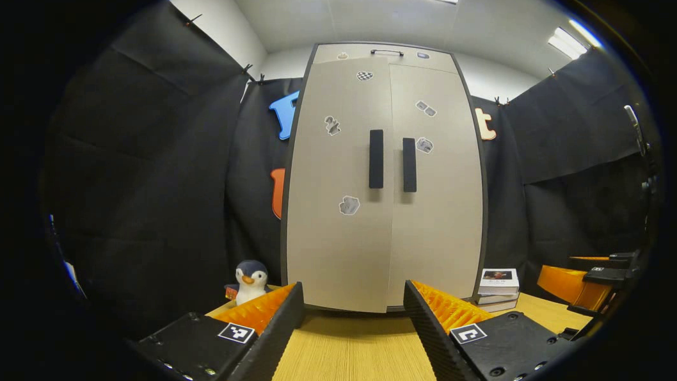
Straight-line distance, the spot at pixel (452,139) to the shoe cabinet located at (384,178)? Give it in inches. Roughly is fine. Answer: Measured in 3D, the distance from the spot at pixel (452,139) to the shoe cabinet located at (384,178) is 9 inches.
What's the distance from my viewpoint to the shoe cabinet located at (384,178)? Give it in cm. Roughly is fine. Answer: The estimated depth of the shoe cabinet located at (384,178) from the camera is 39 centimetres.
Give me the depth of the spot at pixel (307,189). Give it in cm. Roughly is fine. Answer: Measured from the camera, the spot at pixel (307,189) is 44 centimetres away.
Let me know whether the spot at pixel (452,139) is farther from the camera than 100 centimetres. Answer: no
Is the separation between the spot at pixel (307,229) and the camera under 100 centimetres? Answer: yes
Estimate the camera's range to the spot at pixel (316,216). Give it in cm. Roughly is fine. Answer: Seen from the camera, the spot at pixel (316,216) lies at a depth of 43 centimetres.
